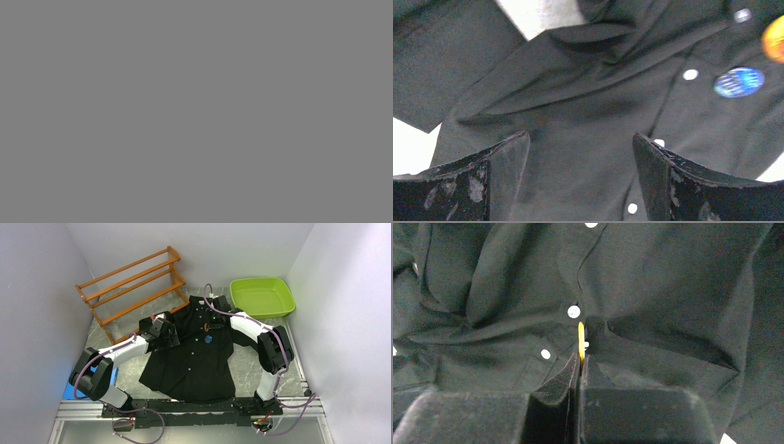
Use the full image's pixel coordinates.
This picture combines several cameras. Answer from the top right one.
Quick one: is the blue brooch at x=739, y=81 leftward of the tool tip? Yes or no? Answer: No.
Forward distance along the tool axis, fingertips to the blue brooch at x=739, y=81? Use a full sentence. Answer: Counting only the direction the gripper points, the blue brooch at x=739, y=81 is ahead of the jaw tips by 8.8 cm.
